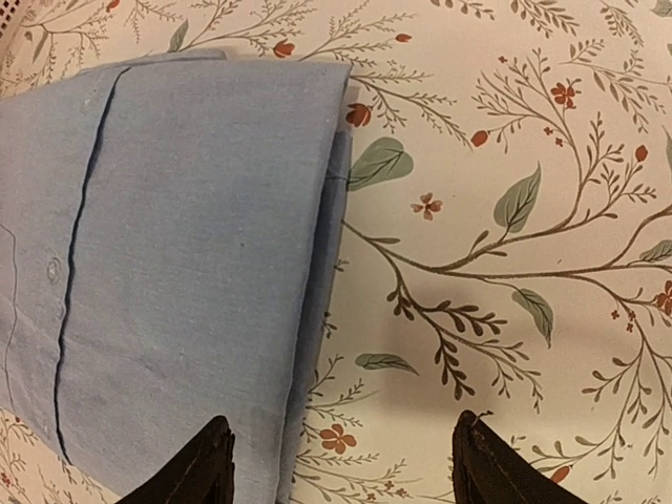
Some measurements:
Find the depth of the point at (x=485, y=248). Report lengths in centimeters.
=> ~13.2 centimeters
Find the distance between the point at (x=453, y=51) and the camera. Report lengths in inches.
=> ~5.6 inches
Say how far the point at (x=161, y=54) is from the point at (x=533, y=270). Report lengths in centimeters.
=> ~22.5 centimeters
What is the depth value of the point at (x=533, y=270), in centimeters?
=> ~12.8 centimeters
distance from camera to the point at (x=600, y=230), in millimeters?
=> ~124 millimeters
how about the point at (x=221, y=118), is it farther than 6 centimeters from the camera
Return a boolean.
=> True
